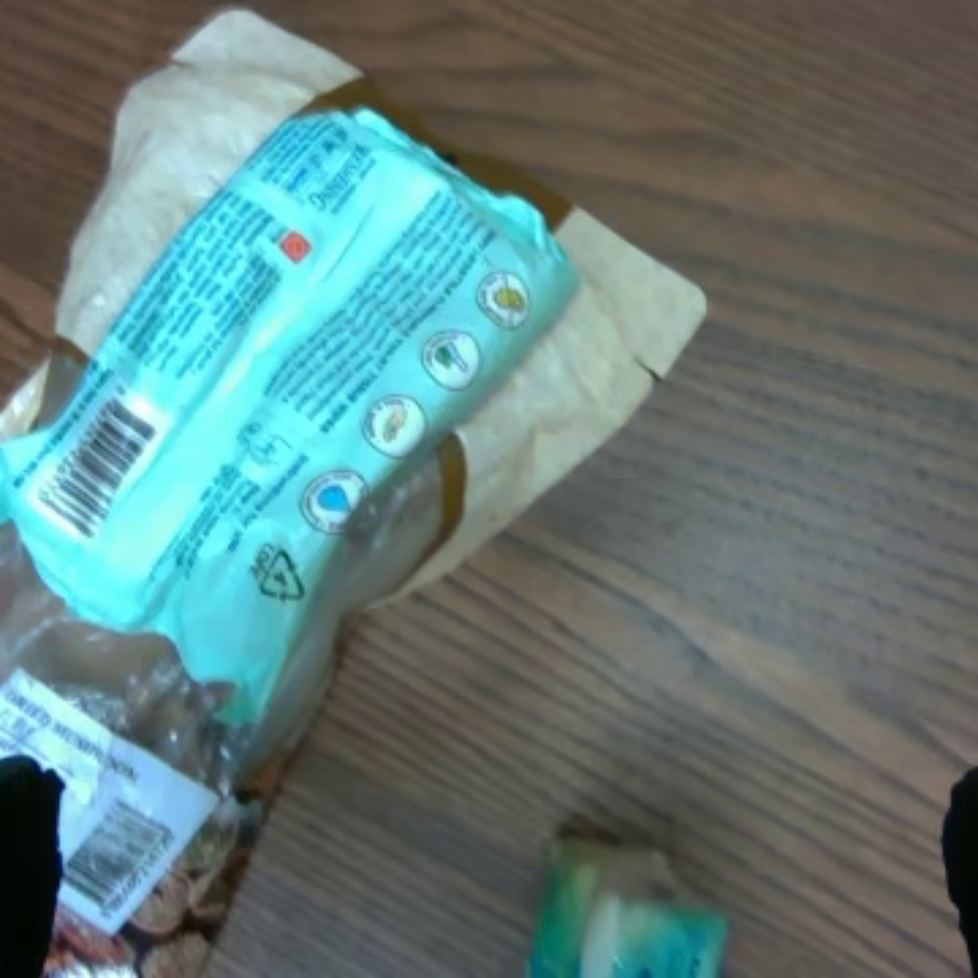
Input: Vertical offset of the white label seen at 137,810 w.r.t. gripper axis, tool frame.
Output: Down: 2.5 inches
Input: Is the target, the green packet seen at 349,300, left or right of where the fingers are?
Output: Left
Input: aim check on the barcode seen at 93,465, tolerance 2 inches
(yes/no)
Output: No
Input: How deep is the barcode seen at 93,465 relative to the fingertips, in the gripper's pointing direction?
Output: 3.0 inches
Input: How far left or right should I steer the arm to line up with the white label seen at 137,810?
Output: Left: 3.2 inches
